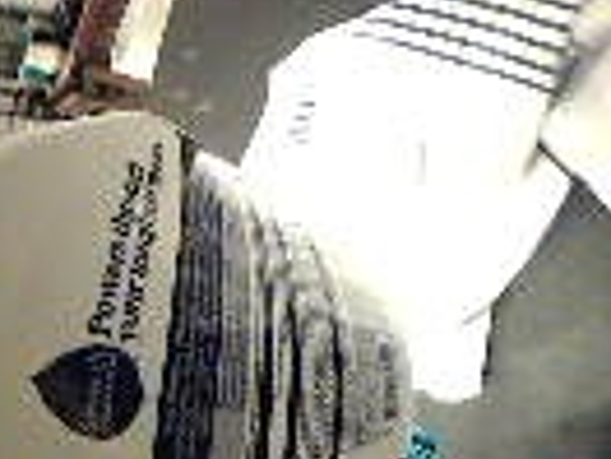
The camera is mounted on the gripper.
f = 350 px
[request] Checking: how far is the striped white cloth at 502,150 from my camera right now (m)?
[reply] Around 0.187 meters.
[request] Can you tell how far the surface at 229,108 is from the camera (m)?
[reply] Somewhere near 0.428 meters.
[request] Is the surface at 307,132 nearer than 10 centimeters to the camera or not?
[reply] nope
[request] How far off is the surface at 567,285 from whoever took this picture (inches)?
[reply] Its depth is about 7.0 inches.
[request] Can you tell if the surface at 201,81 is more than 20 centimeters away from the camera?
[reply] yep
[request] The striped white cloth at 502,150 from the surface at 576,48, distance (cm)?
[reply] Around 7.4 centimeters.
